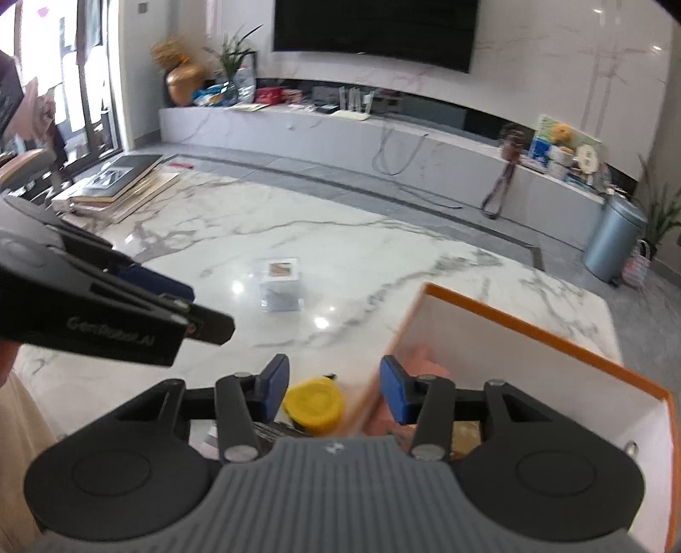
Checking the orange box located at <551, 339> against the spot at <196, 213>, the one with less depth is the orange box located at <551, 339>.
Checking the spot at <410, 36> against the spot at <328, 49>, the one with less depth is the spot at <410, 36>.
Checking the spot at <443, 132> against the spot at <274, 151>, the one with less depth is the spot at <443, 132>.
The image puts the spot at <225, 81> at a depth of 1.89 metres.
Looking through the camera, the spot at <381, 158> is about 1.66 metres away.
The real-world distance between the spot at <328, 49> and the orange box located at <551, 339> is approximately 1.95 metres.
